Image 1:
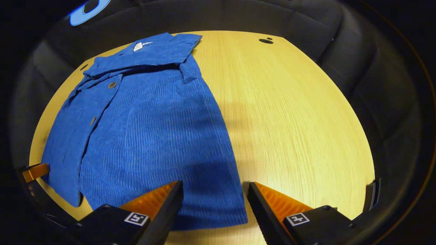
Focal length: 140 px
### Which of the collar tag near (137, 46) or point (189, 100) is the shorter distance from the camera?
point (189, 100)

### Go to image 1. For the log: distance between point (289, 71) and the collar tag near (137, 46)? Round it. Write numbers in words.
twenty-one inches

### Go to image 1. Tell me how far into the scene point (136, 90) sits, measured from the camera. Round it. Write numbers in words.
eight inches

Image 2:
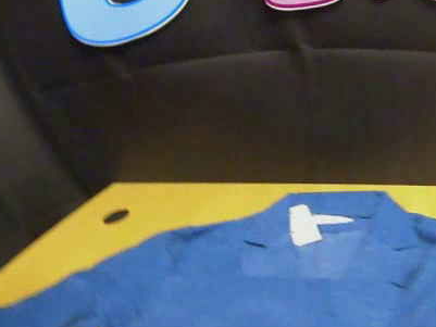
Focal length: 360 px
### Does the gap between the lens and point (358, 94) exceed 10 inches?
yes

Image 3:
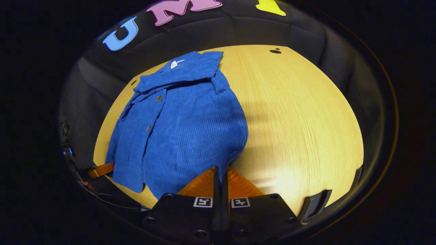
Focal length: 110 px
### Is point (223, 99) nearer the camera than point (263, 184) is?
no

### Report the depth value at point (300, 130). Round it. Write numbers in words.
six inches

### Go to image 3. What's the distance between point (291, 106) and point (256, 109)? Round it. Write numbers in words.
three inches

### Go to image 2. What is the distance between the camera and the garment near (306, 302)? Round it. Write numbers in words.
twelve inches

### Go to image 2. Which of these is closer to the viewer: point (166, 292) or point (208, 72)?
point (166, 292)

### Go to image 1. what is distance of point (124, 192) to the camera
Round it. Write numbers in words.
four inches

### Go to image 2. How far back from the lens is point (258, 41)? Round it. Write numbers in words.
twenty inches

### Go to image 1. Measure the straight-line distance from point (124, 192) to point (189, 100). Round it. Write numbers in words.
seven inches

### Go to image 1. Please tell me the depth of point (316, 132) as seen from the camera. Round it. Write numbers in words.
seven inches

